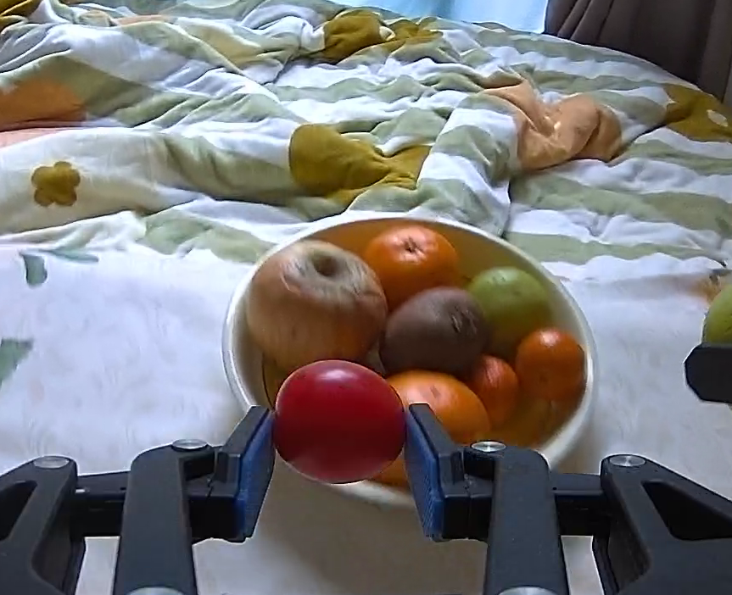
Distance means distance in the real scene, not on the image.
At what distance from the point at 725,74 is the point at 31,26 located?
139.3 centimetres

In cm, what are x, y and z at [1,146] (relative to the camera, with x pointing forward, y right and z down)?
(72.1, -48.2, -19.9)

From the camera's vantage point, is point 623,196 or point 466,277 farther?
point 623,196

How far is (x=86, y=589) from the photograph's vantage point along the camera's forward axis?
0.236 meters

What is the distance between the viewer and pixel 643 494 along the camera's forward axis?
0.087 m

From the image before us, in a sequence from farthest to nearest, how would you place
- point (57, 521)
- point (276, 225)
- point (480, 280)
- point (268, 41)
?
point (268, 41) → point (276, 225) → point (480, 280) → point (57, 521)

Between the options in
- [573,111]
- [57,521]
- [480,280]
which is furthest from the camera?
[573,111]

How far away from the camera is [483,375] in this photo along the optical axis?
304mm

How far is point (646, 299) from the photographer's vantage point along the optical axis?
0.417 metres

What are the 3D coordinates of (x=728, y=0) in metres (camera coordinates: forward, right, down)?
(1.099, 0.795, -0.635)

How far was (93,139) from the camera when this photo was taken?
0.728 m

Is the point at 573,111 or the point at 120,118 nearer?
the point at 120,118

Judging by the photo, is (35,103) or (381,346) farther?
(35,103)

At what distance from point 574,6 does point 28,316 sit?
4.327 ft

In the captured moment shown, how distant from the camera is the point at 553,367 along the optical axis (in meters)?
0.303

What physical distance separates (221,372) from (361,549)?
0.125 metres

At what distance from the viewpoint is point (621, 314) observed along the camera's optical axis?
39.4 centimetres

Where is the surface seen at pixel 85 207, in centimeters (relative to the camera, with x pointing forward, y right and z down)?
(69.6, -33.3, -10.6)

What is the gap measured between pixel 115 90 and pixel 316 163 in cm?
34.8

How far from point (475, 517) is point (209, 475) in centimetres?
4.7

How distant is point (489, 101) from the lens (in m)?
0.856

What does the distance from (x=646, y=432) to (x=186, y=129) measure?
2.185ft

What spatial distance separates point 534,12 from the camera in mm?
1423
